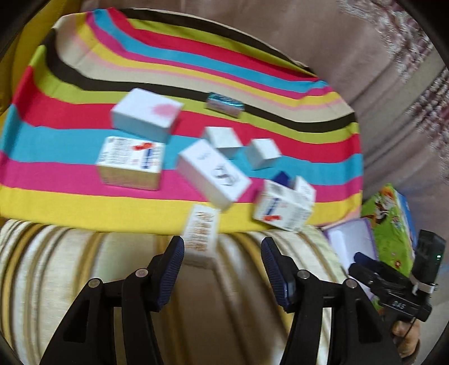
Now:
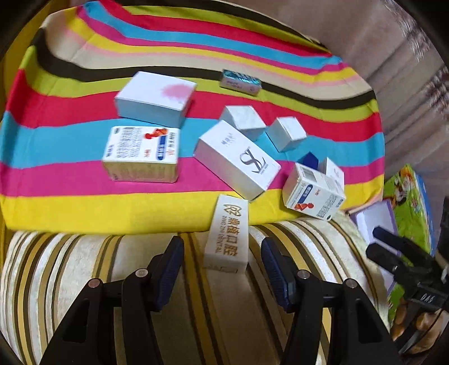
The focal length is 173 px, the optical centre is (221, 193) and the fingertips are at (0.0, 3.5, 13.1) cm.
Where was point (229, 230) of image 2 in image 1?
[201, 231]
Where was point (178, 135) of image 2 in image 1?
[163, 149]
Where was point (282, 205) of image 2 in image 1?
[252, 217]
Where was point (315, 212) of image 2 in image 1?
[282, 223]
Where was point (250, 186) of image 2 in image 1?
[220, 198]
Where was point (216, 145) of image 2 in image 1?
[193, 161]
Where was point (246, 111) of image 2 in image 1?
[225, 132]
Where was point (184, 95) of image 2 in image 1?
[171, 114]
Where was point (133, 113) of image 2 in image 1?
[126, 126]
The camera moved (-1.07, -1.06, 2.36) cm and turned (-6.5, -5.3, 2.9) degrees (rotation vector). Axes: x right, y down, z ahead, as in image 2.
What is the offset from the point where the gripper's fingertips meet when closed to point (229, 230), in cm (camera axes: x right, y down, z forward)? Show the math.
Match in image 1: (201, 231)
Lens distortion: too large to triangulate
Depth by eye ≈ 13.0 cm
Right of the camera = (x - centre x) · depth / focal length = (229 - 221) · 13.0 / 173 = 0.6 cm
Down from the camera = (y - centre y) · depth / focal length = (230 - 193) · 13.0 / 173 = 2.8 cm
Offset = (right, down, depth) - fingertips = (0.6, 2.8, 13.0) - (0.0, 3.5, 13.1) = (0.6, -0.7, -0.1) cm
Between the fingers? yes
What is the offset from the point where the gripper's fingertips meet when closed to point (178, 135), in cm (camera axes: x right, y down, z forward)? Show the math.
Match in image 1: (163, 149)
Lens distortion: small
Without the rotation = (163, 149) rotated by (6.5, 5.3, -2.9) degrees = (176, 132)
Shift in y = 132 - 135 = -3 px, too small to triangulate
Depth by eye ≈ 14.8 cm
Right of the camera ≈ -4.0 cm
Down from the camera ≈ -5.3 cm
Offset = (right, down, depth) - fingertips = (-4.0, -5.3, 14.8) - (0.0, 3.5, 13.1) = (-4.0, -8.8, 1.7) cm
Between the fingers? no
